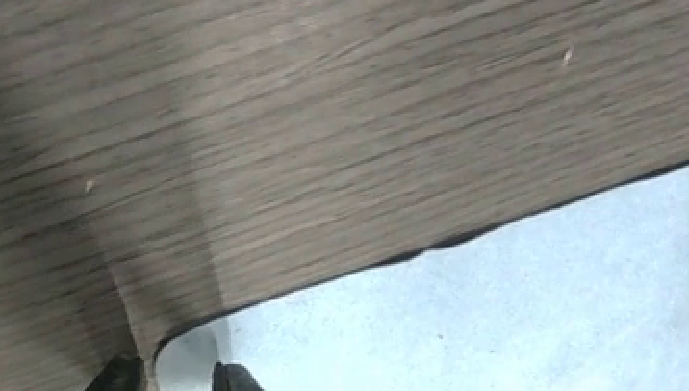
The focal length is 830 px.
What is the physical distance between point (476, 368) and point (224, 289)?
0.066m

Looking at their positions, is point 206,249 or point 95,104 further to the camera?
point 206,249

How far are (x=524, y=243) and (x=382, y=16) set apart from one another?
0.060m

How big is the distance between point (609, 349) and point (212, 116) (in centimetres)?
11.7

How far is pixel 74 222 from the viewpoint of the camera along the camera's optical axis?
0.402 ft

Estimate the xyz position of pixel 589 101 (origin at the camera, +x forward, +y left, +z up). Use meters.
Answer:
(0.154, -0.041, 0.016)

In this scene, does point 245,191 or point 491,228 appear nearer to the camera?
point 245,191

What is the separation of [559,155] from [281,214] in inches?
2.06

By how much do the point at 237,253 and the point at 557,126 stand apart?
59 millimetres

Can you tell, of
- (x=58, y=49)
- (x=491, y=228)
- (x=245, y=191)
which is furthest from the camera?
(x=491, y=228)

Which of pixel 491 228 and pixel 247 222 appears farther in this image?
pixel 491 228

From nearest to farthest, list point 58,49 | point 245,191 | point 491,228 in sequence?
point 58,49, point 245,191, point 491,228

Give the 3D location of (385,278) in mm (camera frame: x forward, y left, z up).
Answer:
(156, -7, -15)

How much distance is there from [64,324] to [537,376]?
11.0 centimetres

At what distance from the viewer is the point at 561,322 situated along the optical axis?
0.185 metres

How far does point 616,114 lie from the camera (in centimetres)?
15.8

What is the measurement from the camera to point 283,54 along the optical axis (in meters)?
0.123

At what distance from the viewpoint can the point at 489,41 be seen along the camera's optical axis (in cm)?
13.8

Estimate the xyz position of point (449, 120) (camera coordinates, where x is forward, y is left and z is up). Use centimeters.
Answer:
(14.3, -1.6, 1.2)

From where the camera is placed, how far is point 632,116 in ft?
0.526

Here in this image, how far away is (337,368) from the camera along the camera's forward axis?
16.5 centimetres

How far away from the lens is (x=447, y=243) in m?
0.159

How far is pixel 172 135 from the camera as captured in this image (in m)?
0.122
